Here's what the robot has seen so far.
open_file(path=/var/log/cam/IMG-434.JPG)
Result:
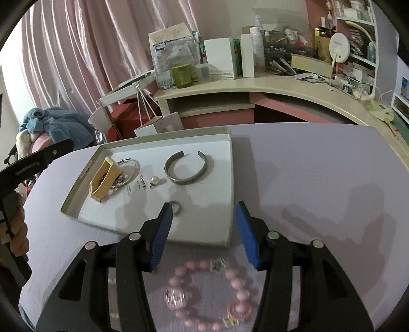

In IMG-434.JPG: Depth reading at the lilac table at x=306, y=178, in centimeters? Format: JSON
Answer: {"answer_cm": 19}
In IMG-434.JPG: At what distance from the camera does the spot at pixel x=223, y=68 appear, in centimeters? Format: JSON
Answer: {"answer_cm": 56}
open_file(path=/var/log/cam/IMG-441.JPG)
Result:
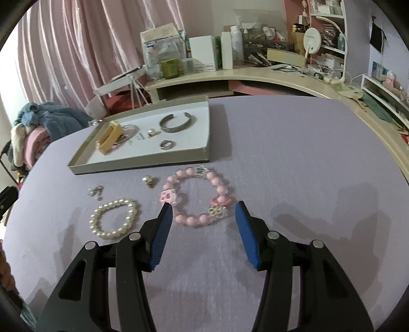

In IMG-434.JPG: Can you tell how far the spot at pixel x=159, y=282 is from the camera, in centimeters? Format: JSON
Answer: {"answer_cm": 13}
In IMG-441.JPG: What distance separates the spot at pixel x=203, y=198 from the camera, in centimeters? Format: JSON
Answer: {"answer_cm": 18}
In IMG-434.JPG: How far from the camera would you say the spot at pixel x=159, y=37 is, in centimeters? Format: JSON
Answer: {"answer_cm": 54}
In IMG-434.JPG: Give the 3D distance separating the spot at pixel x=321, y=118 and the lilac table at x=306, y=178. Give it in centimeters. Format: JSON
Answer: {"answer_cm": 38}
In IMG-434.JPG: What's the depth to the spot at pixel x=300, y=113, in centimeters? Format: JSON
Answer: {"answer_cm": 46}
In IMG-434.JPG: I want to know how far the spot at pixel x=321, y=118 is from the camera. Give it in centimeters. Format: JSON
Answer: {"answer_cm": 40}
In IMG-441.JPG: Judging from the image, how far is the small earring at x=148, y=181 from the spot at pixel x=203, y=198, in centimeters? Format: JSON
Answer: {"answer_cm": 8}
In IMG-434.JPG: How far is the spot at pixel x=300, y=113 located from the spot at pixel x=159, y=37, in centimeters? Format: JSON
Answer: {"answer_cm": 70}
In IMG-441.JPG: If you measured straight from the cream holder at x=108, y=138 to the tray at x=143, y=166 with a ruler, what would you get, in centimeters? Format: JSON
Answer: {"answer_cm": 12}
